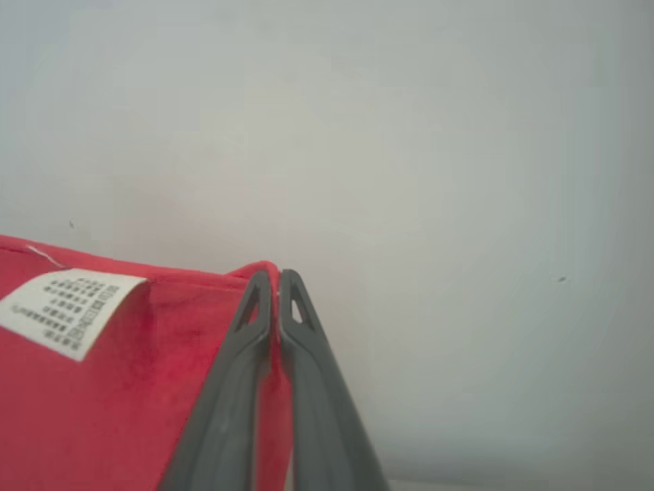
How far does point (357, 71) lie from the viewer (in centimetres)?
30.3

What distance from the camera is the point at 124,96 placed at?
1.089 feet

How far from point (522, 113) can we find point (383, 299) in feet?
0.680

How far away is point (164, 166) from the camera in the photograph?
13.82 inches

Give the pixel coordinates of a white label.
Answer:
[65, 309]

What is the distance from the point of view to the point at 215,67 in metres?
0.315

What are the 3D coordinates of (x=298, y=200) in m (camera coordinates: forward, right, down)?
(0.345, -0.030, -0.047)

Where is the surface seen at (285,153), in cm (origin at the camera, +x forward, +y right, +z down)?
(33.3, -4.2, -9.2)

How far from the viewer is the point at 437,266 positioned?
1.135 ft

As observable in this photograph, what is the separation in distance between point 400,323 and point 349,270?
8.3 centimetres

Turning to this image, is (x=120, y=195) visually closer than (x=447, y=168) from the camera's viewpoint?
No

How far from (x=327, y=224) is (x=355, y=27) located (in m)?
0.171

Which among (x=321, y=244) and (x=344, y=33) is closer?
(x=344, y=33)

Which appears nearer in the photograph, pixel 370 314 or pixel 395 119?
pixel 395 119

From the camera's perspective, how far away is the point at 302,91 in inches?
12.36

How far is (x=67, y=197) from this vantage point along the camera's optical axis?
14.53 inches

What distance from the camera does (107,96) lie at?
0.333m

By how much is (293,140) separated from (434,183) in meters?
0.140
